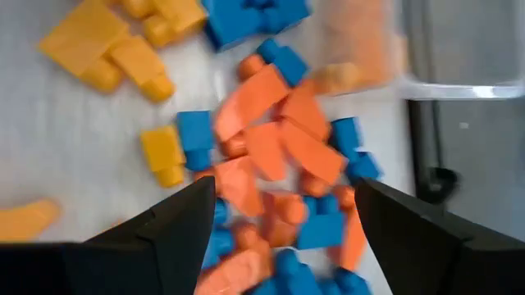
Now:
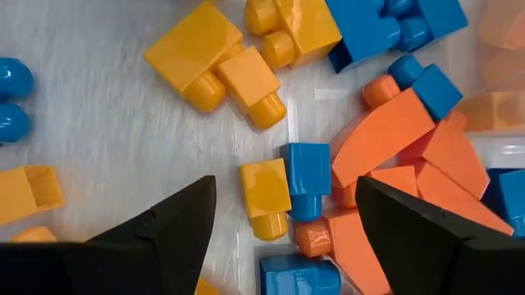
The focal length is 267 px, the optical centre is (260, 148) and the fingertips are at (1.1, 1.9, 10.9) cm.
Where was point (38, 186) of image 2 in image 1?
out of view
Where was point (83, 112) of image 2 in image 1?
out of view
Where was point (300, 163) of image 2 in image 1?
[189, 127]
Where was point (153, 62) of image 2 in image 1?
[48, 52]
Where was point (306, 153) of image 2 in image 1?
[193, 119]
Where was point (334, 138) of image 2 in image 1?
[217, 104]
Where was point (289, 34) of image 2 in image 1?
[164, 19]
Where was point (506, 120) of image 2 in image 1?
[338, 85]
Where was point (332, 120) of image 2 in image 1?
[216, 90]
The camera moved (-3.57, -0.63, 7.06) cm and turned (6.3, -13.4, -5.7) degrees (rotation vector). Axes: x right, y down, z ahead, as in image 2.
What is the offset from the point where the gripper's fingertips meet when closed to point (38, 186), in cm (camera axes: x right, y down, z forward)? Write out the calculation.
Same point in image 1: out of view, so can't triangulate
Depth ≈ 17.4 cm
Right of the camera ≈ -14.7 cm
Down from the camera ≈ 2.5 cm
Offset = (right, down, depth) - fingertips = (-14.7, 2.5, 17.4) - (1.1, 1.9, 10.9) = (-15.8, 0.6, 6.5) cm
Would the fingertips close on that exact spot? no
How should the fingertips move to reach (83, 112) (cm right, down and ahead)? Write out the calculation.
Same point in image 1: out of view, so can't triangulate
Depth ≈ 20.3 cm
Right of the camera = (x - centre x) × depth / focal length = (83 - 260) × 20.3 / 267 = -13.5 cm
Down from the camera = (y - centre y) × depth / focal length = (112 - 148) × 20.3 / 267 = -2.7 cm
Offset = (right, down, depth) - fingertips = (-13.5, -2.7, 20.3) - (1.1, 1.9, 10.9) = (-14.6, -4.6, 9.4) cm
Would the fingertips close on that exact spot? no
